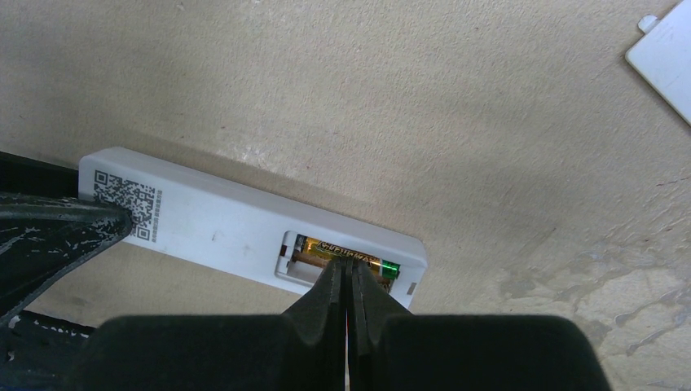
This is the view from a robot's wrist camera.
What's the distance from my viewpoint to the spot at pixel (318, 54) in cm?
Answer: ~13.7 cm
What's the straight distance from the spot at pixel (367, 191) over to the spot at pixel (172, 129) in cm?
Answer: ~9.0 cm
what depth is the spot at pixel (367, 191) at
[cm]
Answer: ~15.7 cm
